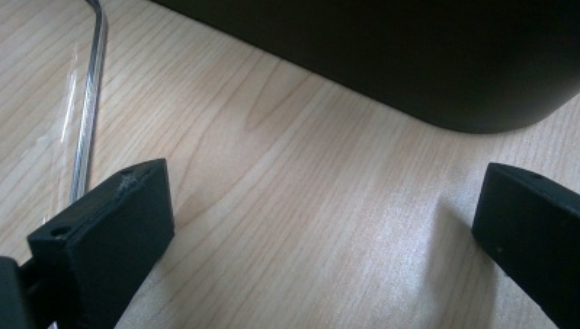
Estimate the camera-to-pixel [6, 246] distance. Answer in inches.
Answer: 3.7in
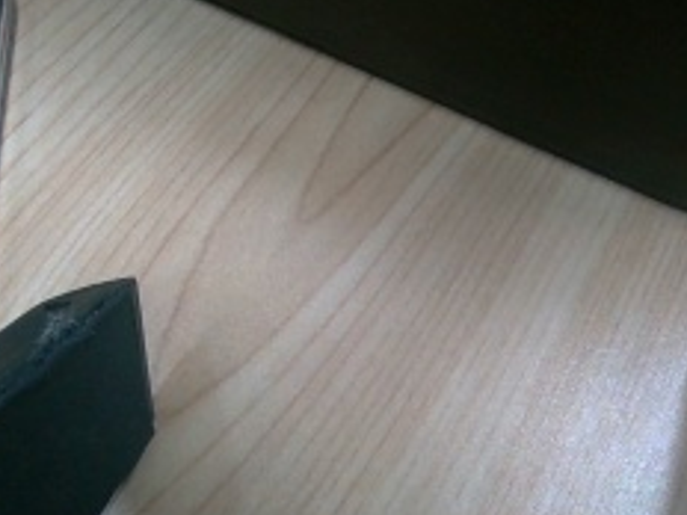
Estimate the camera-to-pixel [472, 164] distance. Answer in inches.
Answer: 4.5in
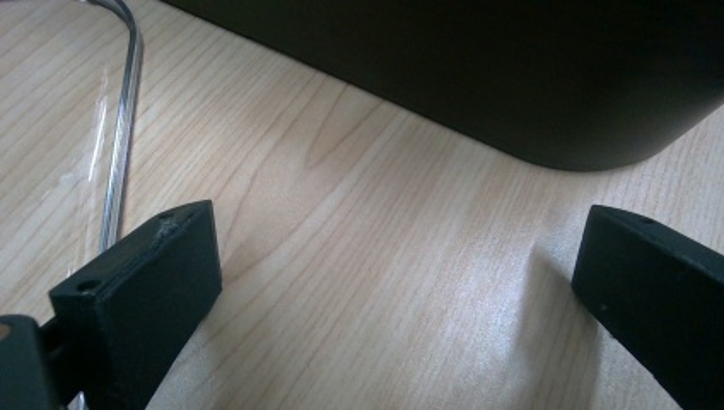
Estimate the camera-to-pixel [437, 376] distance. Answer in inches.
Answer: 3.4in
